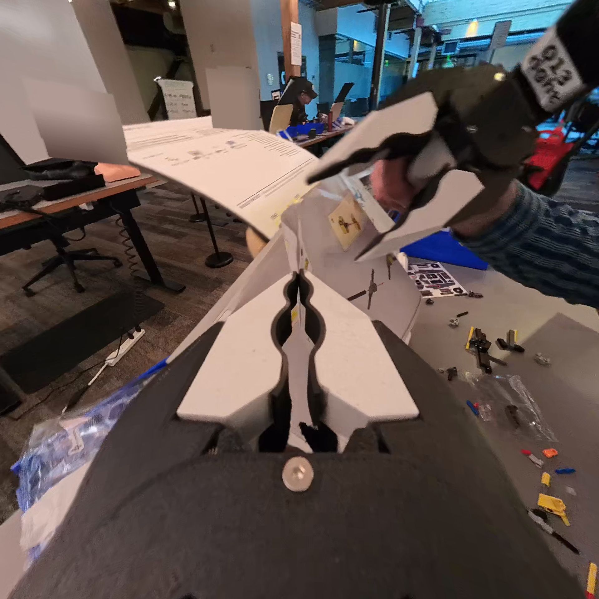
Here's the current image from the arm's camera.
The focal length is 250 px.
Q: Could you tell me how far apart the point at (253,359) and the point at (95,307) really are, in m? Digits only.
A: 2.25
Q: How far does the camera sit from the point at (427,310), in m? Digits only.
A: 0.60
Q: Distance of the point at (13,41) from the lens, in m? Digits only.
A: 2.69
